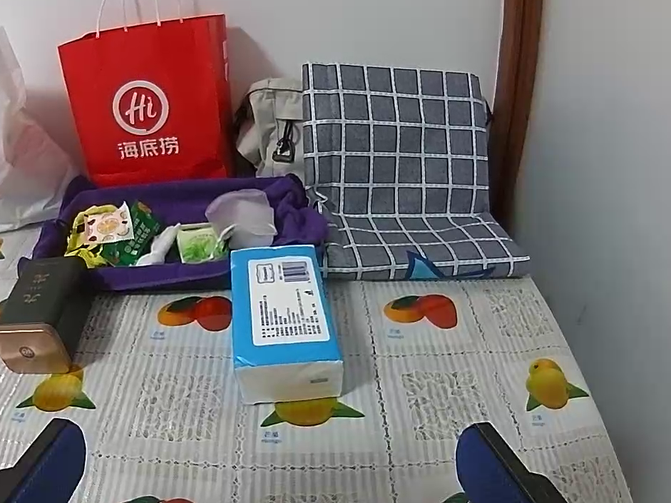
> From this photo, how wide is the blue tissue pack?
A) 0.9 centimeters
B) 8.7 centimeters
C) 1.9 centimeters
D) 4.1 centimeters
B) 8.7 centimeters
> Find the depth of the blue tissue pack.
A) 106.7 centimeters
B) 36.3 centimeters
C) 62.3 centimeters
B) 36.3 centimeters
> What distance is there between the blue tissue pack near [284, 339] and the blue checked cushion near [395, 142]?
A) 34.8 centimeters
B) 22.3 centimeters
A) 34.8 centimeters
